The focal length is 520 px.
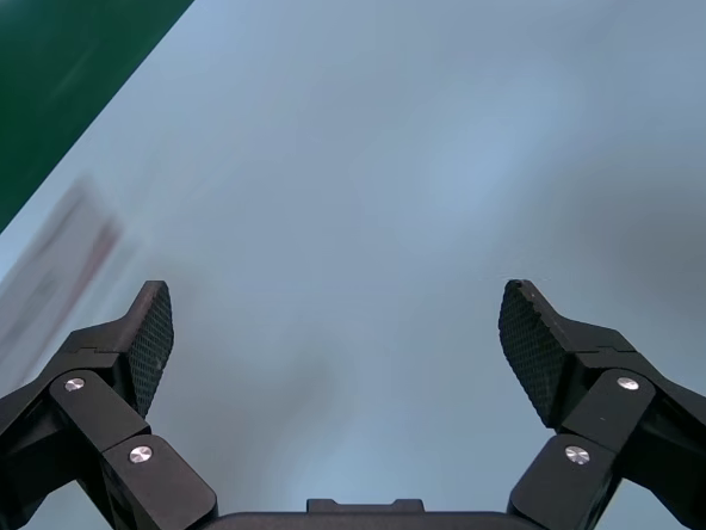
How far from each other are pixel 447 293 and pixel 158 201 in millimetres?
239

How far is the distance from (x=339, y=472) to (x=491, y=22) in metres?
0.429

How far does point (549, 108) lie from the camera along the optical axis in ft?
1.657

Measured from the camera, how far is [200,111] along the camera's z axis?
39.9cm

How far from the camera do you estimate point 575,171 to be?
49.6cm

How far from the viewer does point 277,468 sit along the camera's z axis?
361 mm

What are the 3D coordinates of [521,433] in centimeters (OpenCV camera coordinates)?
(13.0, 13.2, 42.0)

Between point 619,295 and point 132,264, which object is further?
point 619,295

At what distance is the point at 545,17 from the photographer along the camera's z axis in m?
0.533

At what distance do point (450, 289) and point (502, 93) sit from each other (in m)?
0.196

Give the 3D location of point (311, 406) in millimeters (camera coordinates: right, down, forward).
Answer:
(-31, 103, 378)

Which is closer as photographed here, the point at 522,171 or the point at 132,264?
the point at 132,264

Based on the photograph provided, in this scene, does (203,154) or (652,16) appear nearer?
(203,154)

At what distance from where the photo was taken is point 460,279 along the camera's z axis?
17.22 inches

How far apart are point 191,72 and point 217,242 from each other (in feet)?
0.470

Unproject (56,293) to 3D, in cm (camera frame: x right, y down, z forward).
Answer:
(-20.5, 1.9, 33.7)

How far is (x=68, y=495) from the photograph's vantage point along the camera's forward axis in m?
0.321

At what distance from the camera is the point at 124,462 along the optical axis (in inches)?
3.22

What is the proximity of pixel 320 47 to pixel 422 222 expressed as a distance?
0.575 ft

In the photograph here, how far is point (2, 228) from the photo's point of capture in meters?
0.335

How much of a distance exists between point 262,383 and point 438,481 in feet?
0.491
